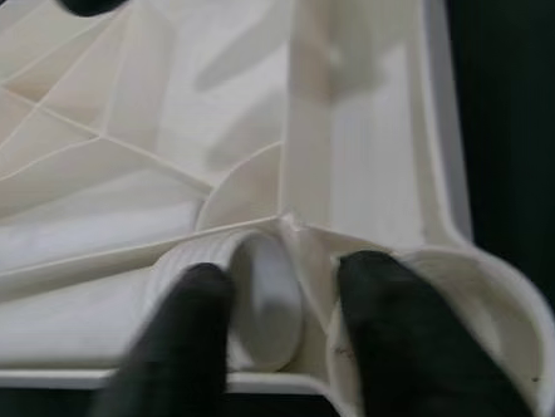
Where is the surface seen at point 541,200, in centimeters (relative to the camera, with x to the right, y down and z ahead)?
(7.2, -0.2, 14.3)

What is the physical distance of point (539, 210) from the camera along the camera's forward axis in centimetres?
14.2

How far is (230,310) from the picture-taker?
0.287 feet

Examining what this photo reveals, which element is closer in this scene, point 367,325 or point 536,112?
point 367,325

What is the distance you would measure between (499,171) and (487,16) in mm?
60

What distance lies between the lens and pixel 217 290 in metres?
0.088

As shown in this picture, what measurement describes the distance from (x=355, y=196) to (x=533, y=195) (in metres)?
0.048

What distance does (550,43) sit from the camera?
0.163 meters

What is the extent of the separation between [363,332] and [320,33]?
140 millimetres

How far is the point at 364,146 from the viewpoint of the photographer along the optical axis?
6.22 inches

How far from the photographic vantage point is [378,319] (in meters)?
0.075

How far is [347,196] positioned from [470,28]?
0.078 m

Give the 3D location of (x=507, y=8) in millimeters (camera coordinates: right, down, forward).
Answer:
(77, -67, 175)

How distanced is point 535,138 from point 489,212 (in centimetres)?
2.7

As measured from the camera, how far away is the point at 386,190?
0.147 metres

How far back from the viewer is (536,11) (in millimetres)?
170

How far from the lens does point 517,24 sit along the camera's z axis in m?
0.171

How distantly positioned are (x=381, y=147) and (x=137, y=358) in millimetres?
108

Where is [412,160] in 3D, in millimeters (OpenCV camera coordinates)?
(39, -14, 150)

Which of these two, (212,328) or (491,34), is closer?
(212,328)

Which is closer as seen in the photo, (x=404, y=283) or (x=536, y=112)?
(x=404, y=283)
